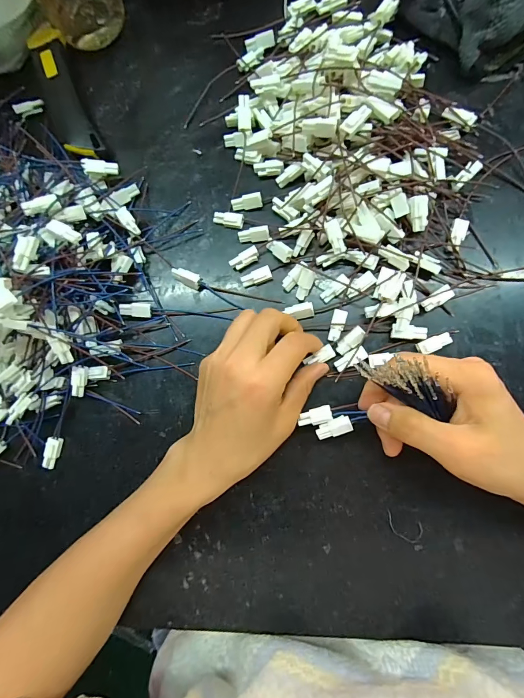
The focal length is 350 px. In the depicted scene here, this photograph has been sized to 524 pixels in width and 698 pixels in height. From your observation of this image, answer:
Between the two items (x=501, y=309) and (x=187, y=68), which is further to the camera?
(x=187, y=68)

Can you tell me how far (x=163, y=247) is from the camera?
30.4 cm

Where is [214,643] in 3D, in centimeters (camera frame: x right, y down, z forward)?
(-4.1, 25.4, 30.3)

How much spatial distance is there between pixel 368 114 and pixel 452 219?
0.332 ft

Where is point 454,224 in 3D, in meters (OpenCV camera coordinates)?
(0.149, -0.097, 0.272)

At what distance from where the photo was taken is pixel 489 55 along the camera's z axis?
0.284m

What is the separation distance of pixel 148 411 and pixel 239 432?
0.105m

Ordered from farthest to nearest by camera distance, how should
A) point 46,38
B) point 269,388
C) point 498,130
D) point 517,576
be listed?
point 46,38 > point 498,130 > point 517,576 > point 269,388

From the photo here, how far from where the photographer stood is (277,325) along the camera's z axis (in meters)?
0.246

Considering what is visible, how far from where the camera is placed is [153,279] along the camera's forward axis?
0.302m

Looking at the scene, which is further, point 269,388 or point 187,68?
point 187,68

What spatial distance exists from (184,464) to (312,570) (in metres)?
0.129

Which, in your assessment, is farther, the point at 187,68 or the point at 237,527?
the point at 187,68

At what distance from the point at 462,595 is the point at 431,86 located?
40.1 centimetres

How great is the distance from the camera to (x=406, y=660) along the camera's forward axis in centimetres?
23.7

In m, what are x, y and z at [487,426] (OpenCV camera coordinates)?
(0.124, 0.043, 0.193)

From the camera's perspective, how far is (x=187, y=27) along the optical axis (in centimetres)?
32.8

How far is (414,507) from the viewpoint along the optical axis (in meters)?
0.259

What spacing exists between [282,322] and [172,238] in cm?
13.2

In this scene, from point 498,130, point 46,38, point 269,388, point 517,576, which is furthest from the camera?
point 46,38

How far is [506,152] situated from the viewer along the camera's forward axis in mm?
278

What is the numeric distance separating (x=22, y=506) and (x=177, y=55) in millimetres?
425

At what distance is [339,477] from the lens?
0.267 m
